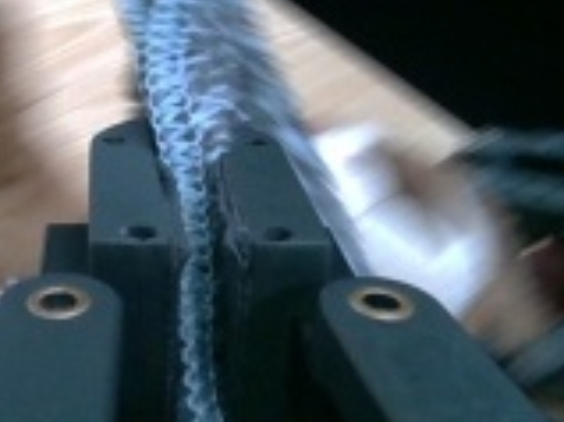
I want to know how far the spot at 470,19 is from the camera. Use centimeters. Number only. 116.2
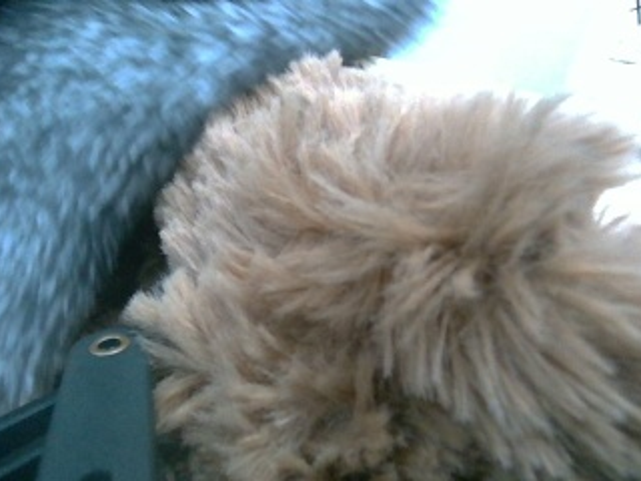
I want to know how far the spot at 309,411 is from the camera. Use centimeters. Number only. 6.5
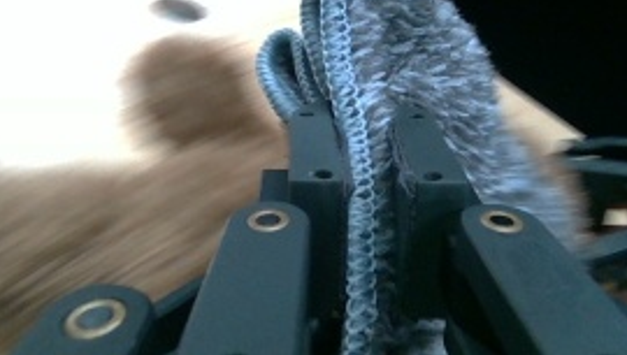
I want to know how far the spot at 19,226 is from the camera. Use centimeters. Number only. 26.1
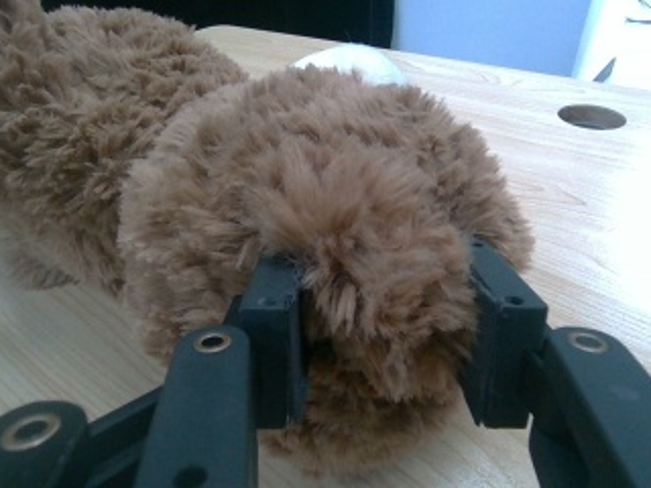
I want to know how far the spot at 98,310 is from the camera. Use centimeters. Number only. 21.6
